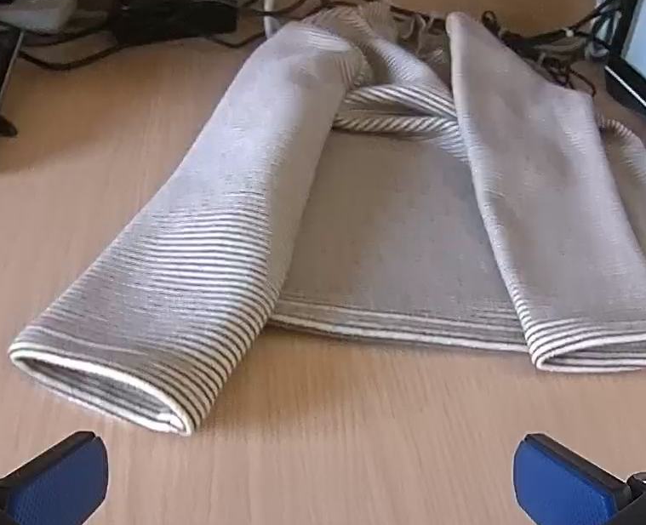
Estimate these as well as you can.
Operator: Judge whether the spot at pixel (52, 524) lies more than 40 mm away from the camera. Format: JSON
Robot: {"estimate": true}
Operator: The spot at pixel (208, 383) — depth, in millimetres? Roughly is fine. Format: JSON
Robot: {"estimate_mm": 227}
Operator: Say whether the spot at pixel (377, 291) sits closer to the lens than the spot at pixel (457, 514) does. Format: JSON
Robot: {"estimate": false}
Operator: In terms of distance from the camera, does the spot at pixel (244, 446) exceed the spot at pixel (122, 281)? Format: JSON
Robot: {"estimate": false}
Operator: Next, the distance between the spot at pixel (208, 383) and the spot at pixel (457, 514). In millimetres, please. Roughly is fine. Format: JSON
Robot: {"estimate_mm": 104}
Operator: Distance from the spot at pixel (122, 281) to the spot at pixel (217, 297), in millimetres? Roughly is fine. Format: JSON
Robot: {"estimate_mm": 47}
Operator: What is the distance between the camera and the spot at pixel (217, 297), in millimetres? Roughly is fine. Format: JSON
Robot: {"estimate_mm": 255}
